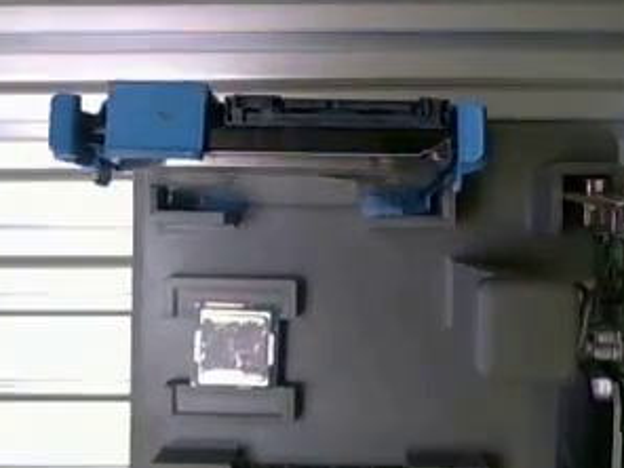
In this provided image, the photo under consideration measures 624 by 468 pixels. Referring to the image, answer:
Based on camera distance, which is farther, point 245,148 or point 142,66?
point 142,66

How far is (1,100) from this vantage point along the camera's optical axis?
1.263 feet

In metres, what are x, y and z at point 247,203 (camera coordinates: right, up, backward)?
(-0.028, 0.013, -0.366)

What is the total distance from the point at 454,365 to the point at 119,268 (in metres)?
0.157

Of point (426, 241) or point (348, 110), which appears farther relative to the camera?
point (426, 241)

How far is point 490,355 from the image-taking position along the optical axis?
0.234 metres

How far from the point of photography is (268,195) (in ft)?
1.055

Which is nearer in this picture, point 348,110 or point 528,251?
point 348,110

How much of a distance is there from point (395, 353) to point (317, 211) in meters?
0.072

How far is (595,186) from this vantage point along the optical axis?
0.313 m

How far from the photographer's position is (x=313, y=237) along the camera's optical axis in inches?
14.57

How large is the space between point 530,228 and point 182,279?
15.5 centimetres

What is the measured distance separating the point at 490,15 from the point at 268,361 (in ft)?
0.602

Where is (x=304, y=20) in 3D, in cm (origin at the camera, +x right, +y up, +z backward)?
(-0.3, 9.7, -37.8)

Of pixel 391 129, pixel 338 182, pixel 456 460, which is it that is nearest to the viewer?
pixel 391 129

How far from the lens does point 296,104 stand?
226mm

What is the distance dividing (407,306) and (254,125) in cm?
16.6

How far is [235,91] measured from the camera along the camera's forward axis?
380mm

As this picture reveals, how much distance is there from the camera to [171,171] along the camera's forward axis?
0.248m

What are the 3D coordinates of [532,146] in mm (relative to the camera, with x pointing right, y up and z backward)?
(99, 39, -369)

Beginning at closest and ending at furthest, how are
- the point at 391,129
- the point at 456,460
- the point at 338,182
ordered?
the point at 391,129 → the point at 338,182 → the point at 456,460

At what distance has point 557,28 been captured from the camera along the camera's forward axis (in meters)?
0.372

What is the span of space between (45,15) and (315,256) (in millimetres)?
165
